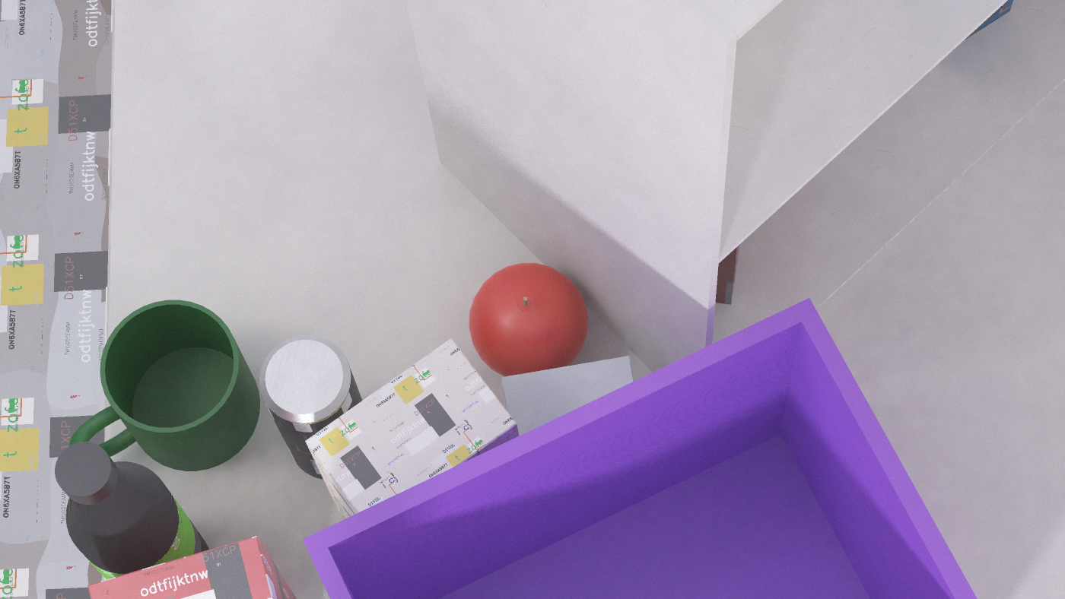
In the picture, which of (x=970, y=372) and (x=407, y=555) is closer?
(x=407, y=555)

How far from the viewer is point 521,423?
4.775ft

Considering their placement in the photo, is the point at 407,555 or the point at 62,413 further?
the point at 62,413

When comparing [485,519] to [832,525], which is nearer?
[485,519]

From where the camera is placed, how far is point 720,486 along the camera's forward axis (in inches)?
59.52

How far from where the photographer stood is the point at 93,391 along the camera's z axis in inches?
87.86

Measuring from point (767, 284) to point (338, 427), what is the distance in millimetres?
321

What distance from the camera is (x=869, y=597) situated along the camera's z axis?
1.485 meters

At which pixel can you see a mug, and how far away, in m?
[176,388], 1.547 m

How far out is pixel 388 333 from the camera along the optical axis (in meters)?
1.557

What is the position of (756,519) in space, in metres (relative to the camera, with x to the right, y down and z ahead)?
(0.137, 0.135, 1.504)

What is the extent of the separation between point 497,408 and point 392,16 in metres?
0.364

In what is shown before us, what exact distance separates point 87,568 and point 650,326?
88.3 centimetres

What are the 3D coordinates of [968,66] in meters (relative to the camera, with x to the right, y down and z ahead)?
(0.283, -0.152, 1.595)

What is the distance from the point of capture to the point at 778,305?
60.88 inches

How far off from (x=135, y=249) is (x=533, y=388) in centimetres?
29.7

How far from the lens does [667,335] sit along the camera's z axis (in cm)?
144.4

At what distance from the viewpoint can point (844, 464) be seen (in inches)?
54.19
